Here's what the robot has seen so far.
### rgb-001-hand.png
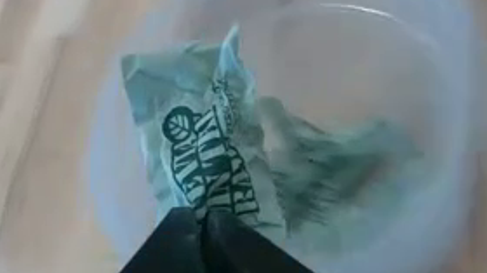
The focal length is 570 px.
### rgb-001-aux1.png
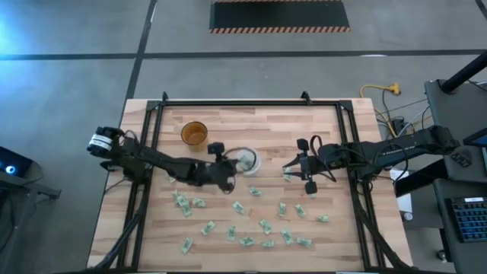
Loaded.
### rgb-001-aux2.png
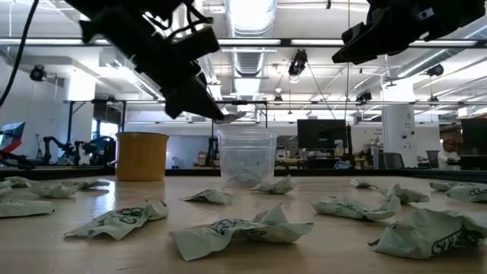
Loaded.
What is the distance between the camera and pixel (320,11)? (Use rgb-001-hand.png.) 9.8 inches
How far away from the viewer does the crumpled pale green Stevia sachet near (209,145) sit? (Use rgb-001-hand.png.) 4.4 inches
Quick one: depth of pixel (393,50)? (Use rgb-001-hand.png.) 9.1 inches
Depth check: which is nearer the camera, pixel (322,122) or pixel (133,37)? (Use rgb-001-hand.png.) pixel (322,122)
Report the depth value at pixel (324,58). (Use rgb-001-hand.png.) 9.6 inches
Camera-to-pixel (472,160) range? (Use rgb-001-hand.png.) 8.1 inches
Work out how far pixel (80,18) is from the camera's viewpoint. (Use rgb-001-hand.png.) 13.3 inches
